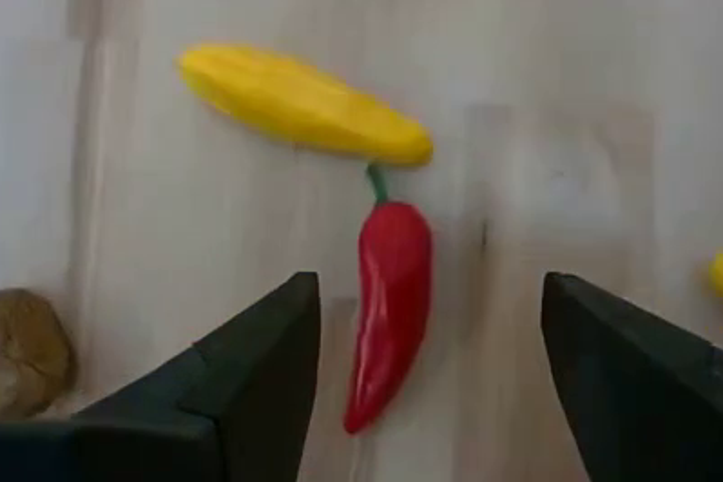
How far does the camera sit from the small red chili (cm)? 13.0 cm
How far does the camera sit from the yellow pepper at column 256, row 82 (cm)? 13.3 cm
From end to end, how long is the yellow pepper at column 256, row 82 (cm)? 6.2 cm
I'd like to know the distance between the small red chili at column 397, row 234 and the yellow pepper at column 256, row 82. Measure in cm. 4.7 cm
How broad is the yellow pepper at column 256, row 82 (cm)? 1.7 cm
